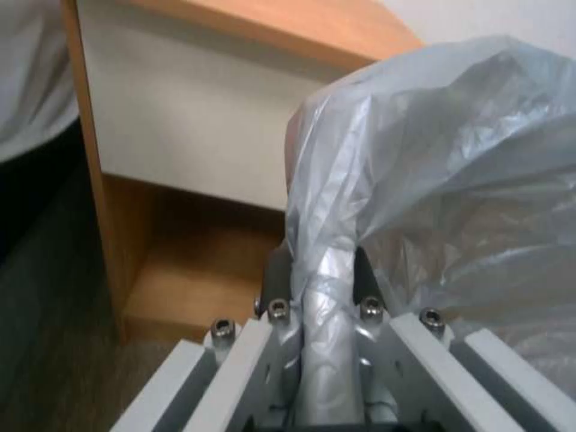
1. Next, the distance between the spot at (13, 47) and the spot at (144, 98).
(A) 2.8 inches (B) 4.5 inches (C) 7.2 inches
B
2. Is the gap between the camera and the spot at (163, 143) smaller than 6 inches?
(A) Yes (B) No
B
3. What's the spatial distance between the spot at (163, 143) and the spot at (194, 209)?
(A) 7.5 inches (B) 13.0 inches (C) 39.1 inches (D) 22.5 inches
B
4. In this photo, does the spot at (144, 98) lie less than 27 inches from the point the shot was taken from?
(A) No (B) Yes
B
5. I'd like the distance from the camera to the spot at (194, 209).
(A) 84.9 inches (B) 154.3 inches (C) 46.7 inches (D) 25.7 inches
D
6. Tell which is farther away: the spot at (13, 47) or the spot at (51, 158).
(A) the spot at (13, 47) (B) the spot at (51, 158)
B
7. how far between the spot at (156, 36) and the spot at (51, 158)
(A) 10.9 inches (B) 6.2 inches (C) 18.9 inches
A
